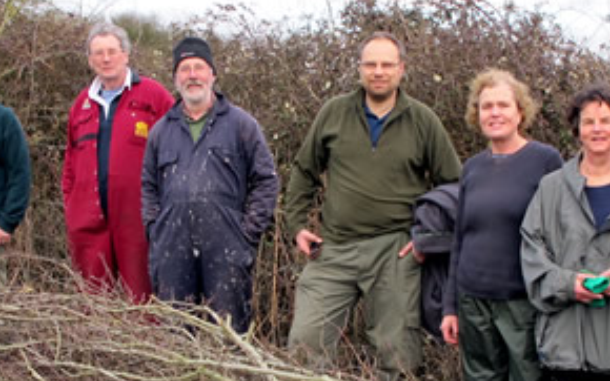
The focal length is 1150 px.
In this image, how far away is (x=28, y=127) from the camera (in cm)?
881

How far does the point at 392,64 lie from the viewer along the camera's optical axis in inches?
201

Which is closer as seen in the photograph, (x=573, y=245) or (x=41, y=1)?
(x=573, y=245)

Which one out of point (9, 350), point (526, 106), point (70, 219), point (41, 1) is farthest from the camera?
point (41, 1)

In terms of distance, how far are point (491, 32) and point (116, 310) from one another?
2933 mm

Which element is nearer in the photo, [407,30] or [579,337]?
[579,337]

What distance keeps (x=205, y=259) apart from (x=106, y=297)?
123 centimetres

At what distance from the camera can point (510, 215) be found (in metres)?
4.59

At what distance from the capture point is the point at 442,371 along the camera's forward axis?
569 cm

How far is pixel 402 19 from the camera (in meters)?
6.53

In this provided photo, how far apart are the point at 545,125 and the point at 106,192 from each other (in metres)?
2.29

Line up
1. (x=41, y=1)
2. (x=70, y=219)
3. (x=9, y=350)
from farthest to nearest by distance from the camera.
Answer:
(x=41, y=1), (x=70, y=219), (x=9, y=350)

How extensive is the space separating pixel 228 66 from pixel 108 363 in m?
3.63

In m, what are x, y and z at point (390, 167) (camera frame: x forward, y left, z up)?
(5.14, -0.38, 0.10)

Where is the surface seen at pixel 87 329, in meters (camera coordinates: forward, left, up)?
(3.97, 0.76, -0.48)

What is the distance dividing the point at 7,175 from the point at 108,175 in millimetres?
767

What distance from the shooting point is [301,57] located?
6.88 metres

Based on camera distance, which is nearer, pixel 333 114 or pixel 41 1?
pixel 333 114

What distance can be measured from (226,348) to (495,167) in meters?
1.46

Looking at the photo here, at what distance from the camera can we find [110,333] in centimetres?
397

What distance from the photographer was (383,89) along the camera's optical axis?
5105 mm

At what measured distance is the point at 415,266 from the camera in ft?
16.8

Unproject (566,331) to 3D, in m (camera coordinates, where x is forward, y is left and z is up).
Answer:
(4.31, -1.00, -0.53)
